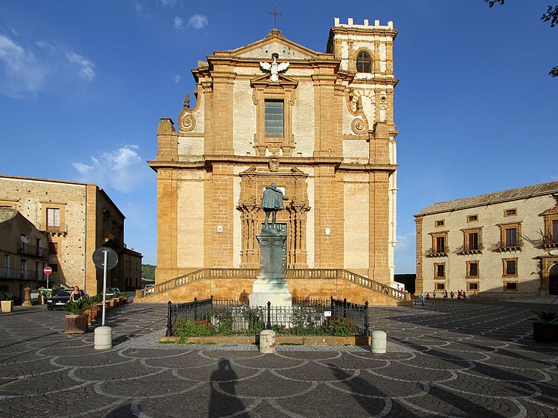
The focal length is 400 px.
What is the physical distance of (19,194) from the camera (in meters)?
36.5

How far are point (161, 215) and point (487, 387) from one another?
25.7m

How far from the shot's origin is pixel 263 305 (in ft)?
46.5

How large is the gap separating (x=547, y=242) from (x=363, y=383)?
130 feet

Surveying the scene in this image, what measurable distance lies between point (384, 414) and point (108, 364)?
667cm

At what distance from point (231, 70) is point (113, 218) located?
28.0 meters

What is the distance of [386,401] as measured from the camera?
23.0 feet

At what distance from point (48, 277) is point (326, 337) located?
3271 cm

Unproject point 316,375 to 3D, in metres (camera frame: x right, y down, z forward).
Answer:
(0.81, 3.61, 8.64)

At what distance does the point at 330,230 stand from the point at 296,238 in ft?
8.50

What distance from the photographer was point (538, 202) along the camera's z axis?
40.7 m

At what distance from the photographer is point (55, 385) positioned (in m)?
7.86

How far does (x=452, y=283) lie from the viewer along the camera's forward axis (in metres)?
48.0

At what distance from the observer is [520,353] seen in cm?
1123

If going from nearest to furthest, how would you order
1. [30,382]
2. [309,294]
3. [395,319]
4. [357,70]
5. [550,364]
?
[30,382]
[550,364]
[395,319]
[309,294]
[357,70]

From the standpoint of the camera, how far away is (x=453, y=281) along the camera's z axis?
47.8 m

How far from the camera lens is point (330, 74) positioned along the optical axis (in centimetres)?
3113

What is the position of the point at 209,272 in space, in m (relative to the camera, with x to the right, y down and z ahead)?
(-4.76, 4.35, 27.15)

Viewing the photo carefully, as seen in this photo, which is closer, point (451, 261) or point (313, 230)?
point (313, 230)

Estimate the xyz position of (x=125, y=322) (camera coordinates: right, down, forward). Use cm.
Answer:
(-682, 504, 1773)

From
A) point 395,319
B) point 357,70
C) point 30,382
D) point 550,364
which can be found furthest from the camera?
point 357,70

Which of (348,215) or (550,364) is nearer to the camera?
(550,364)

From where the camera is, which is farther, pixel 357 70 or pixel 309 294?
pixel 357 70
